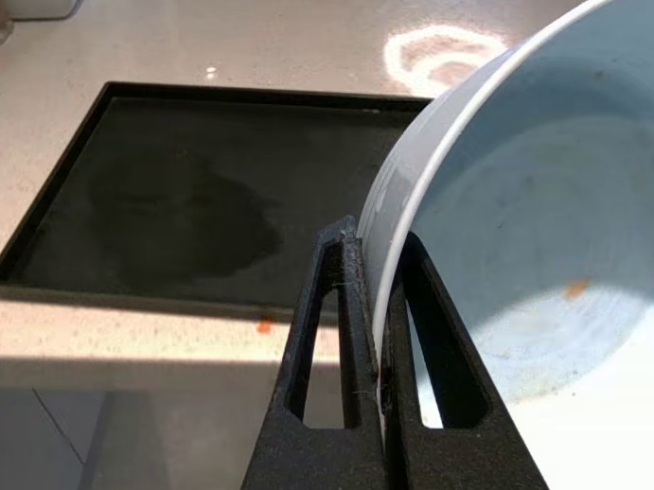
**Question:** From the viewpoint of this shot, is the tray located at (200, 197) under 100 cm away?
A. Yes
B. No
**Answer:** A. Yes

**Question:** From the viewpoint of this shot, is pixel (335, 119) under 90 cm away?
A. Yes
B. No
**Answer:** A. Yes

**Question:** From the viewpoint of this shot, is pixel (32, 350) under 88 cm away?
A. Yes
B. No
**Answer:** A. Yes

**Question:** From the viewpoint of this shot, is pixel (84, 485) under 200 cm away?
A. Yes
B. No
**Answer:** A. Yes

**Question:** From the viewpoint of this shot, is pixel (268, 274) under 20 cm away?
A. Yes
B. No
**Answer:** B. No

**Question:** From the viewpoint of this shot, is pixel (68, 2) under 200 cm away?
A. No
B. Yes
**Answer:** B. Yes

